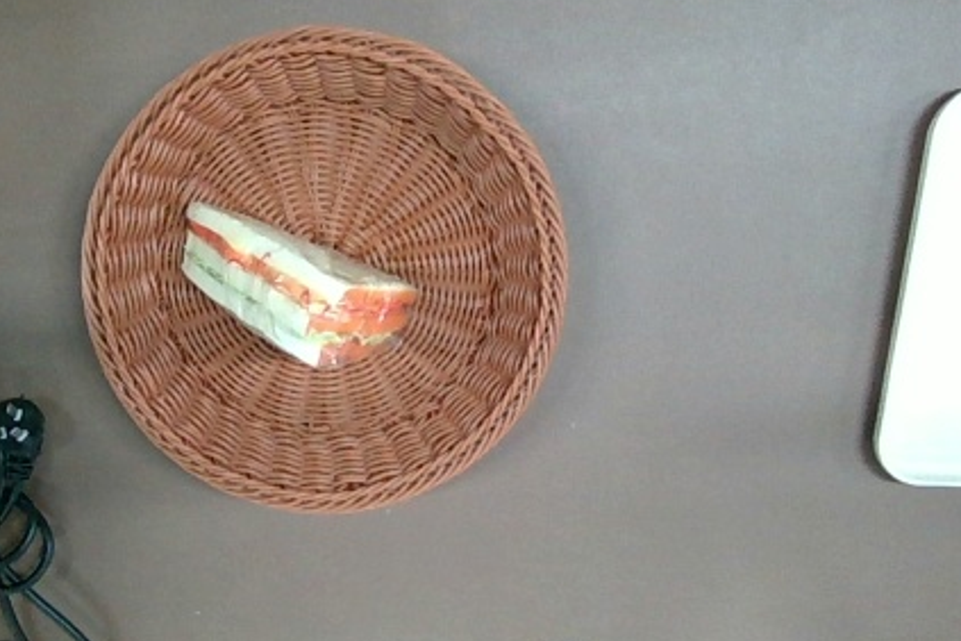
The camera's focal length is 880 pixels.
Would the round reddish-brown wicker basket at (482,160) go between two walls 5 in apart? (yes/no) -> no
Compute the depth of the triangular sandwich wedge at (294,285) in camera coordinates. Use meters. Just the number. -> 0.472
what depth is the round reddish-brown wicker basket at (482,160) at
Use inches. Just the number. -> 21.1
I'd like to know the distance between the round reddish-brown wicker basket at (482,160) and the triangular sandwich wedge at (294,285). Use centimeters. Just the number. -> 15.2
